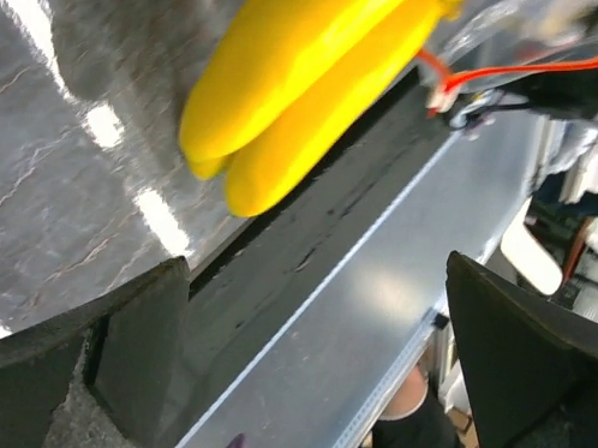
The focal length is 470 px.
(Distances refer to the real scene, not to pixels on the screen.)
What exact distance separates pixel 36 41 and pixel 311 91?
11.4 centimetres

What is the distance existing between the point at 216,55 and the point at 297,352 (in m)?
0.347

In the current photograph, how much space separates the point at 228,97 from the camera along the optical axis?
0.192 m

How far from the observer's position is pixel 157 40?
232 millimetres

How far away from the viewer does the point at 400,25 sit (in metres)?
0.194

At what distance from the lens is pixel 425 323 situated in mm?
804

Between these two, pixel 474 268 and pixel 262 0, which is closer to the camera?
pixel 474 268

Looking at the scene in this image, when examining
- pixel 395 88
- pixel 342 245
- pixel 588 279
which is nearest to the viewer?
pixel 395 88

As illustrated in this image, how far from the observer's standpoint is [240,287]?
0.365 meters

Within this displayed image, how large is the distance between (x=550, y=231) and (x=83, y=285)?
3.888 meters

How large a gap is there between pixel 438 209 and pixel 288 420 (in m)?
0.328

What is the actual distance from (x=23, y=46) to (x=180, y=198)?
4.64 inches

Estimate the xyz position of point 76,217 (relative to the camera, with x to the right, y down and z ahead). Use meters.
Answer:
(-0.111, -0.003, 0.240)

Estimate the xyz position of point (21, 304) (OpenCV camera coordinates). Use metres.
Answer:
(-0.136, 0.039, 0.237)

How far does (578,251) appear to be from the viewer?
3495mm

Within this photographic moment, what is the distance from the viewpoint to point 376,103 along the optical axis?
16.12 inches

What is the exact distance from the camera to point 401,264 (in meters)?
0.606

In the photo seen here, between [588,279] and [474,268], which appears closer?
[474,268]

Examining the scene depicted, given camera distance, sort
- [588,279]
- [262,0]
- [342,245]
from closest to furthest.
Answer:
1. [262,0]
2. [342,245]
3. [588,279]

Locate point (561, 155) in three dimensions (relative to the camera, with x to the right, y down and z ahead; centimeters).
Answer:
(61.5, -16.0, 106.5)

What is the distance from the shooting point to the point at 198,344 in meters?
0.354

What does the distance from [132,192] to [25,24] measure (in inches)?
3.77

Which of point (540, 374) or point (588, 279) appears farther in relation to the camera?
point (588, 279)
